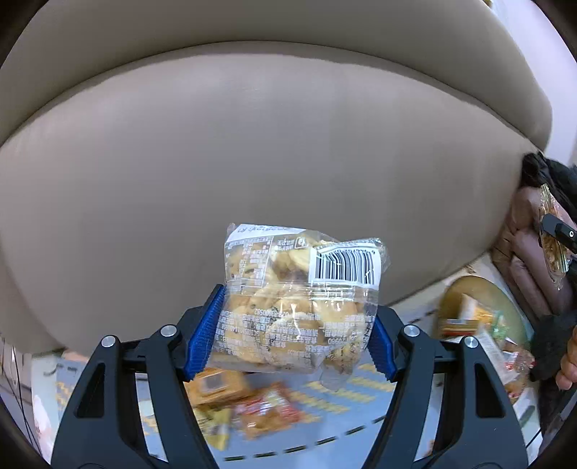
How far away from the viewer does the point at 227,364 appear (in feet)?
0.30

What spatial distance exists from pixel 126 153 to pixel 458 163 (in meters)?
0.51

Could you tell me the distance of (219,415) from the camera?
197 millimetres

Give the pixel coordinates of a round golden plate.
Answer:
(501, 303)

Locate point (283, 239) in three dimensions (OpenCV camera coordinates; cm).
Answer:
(-0.2, 0.1, 10.7)

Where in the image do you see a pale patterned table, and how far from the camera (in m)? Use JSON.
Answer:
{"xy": [325, 426], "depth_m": 0.209}

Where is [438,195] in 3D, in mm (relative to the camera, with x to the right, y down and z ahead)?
(265, -74, 323)

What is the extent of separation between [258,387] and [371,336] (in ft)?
0.74

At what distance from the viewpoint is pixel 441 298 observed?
33.9 centimetres

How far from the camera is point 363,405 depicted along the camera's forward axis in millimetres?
228

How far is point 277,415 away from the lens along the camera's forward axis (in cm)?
20.8

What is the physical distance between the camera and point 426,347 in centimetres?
6.2

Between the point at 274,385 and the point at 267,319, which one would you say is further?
the point at 274,385

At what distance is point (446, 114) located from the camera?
10.44 inches

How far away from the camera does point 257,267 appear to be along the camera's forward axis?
0.334 ft

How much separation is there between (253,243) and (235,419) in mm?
244

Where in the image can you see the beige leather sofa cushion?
(252, 162)

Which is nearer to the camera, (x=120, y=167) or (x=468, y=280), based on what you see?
(x=120, y=167)

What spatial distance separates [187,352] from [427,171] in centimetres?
38.0
